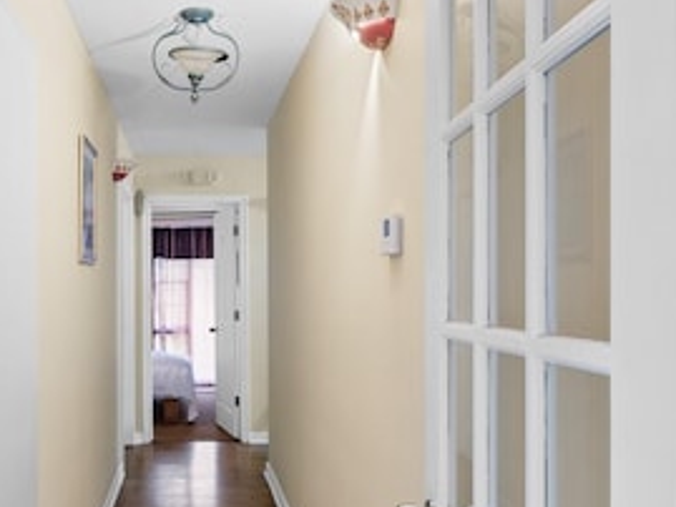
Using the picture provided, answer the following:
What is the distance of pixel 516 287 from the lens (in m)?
1.09

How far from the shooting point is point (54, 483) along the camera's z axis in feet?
7.85

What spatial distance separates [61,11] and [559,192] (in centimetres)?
225

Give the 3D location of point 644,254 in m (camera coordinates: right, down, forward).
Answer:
(0.26, 0.00, 0.71)

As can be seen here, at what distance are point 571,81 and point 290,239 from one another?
120 inches

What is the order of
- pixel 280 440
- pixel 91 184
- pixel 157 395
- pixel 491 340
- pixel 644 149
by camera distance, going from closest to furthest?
1. pixel 644 149
2. pixel 491 340
3. pixel 91 184
4. pixel 280 440
5. pixel 157 395

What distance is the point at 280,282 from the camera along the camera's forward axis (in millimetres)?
4374

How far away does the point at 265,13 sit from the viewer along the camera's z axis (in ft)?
9.83

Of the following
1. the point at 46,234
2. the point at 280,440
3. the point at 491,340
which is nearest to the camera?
the point at 491,340

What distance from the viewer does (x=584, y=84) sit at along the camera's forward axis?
91 cm

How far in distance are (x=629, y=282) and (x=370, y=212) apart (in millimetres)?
1561

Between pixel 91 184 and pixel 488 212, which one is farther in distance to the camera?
pixel 91 184

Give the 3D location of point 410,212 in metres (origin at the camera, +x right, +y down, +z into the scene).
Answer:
(0.16, -0.09, 1.85)

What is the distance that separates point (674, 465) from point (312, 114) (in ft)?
9.15

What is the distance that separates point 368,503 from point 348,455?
305 mm

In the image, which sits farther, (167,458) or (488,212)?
(167,458)

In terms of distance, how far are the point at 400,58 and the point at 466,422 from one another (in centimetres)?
102

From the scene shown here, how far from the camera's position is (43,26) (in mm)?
2346

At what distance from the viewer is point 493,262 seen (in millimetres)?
1171

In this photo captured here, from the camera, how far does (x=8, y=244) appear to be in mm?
1788

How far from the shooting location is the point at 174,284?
30.6ft

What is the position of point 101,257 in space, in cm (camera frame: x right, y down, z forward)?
(-124, 2, 379)

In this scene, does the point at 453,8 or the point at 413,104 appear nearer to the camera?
the point at 453,8
